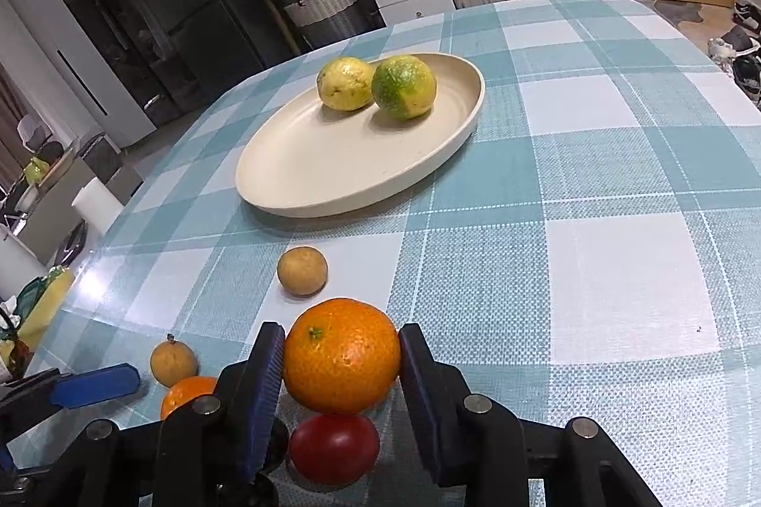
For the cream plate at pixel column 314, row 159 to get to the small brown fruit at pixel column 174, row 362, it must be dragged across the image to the left.
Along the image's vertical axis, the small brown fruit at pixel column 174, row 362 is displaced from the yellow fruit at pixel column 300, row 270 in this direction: down.
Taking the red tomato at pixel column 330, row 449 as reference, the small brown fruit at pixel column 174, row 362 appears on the left side in the photo.
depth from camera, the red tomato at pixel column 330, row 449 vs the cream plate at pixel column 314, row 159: closer
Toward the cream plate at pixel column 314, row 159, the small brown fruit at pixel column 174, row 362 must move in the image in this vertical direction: up.
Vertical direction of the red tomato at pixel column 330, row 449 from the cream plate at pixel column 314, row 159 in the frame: down
